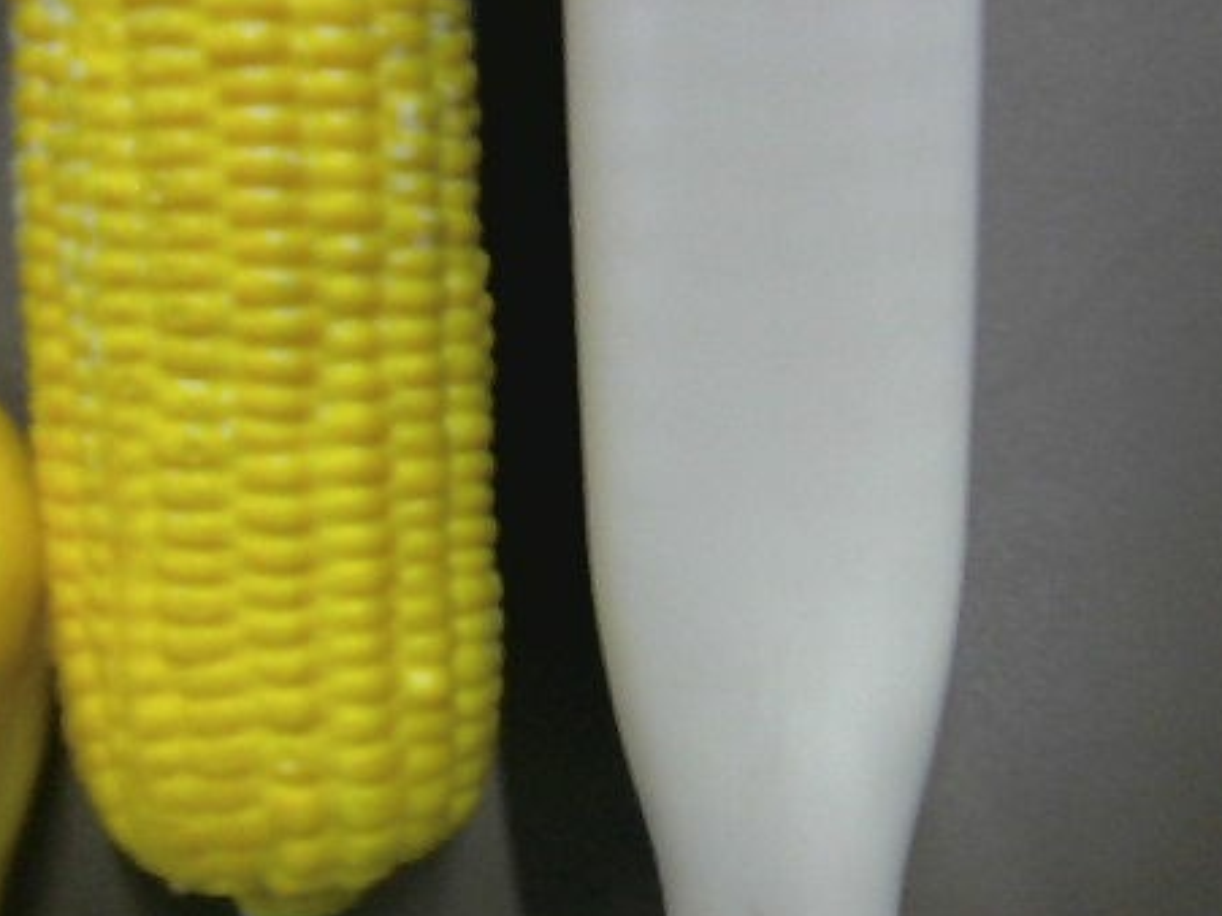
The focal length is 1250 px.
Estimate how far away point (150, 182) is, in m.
0.123
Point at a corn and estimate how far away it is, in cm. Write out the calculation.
Position in the image: (261, 329)
Opposite edges: (31, 380), (488, 352)
Apparent size = √((488 − 31)² + (380 − 352)²) = 458 px
Real size ≈ 4.8 cm
Distance = focal length × real size / apparent size = 1250 × 4.8 / 458 = 13.1 cm
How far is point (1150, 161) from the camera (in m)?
0.176
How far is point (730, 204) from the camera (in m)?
0.107
